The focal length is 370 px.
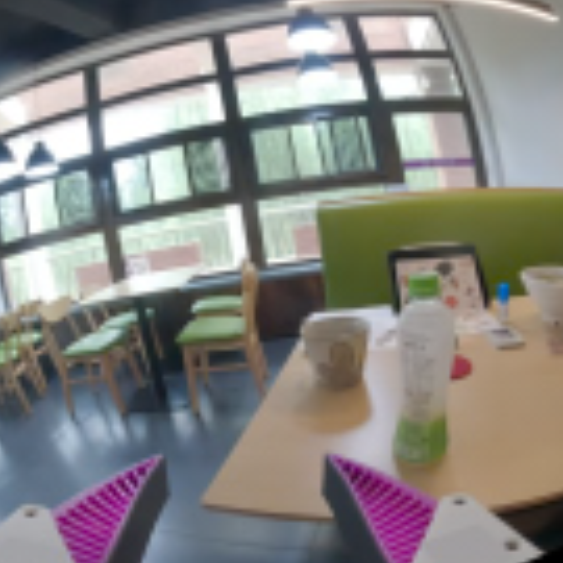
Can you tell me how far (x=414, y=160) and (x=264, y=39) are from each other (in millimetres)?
1882

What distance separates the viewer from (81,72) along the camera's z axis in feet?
9.700

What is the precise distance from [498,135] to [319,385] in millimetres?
3248

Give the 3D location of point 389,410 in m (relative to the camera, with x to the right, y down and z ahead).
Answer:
(0.147, 0.167, 0.449)

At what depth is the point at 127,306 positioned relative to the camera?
3073 mm

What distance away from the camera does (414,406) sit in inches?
12.92

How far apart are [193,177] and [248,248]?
0.847 metres

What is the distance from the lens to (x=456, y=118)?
3096mm

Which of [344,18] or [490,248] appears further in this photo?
[344,18]

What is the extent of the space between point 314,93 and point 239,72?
74.2 centimetres

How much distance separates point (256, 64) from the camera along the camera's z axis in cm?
310.5

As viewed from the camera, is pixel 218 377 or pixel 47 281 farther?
pixel 47 281

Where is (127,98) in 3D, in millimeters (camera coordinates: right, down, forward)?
(-1471, -1891, 3090)

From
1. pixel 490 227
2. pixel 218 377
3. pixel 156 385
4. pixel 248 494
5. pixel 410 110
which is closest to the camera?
pixel 248 494

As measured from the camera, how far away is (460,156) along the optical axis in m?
3.173

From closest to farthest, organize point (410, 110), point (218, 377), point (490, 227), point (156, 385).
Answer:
point (490, 227) < point (156, 385) < point (218, 377) < point (410, 110)

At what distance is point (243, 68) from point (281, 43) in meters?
0.482

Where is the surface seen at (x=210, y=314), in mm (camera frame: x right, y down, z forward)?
(-521, 241, 2655)

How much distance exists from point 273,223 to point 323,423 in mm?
3022

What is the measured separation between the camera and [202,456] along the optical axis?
1.674 m

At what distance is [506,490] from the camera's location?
9.90 inches

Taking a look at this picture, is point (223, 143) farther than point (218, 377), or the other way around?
point (223, 143)

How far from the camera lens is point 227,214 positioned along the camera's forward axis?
3.345 metres
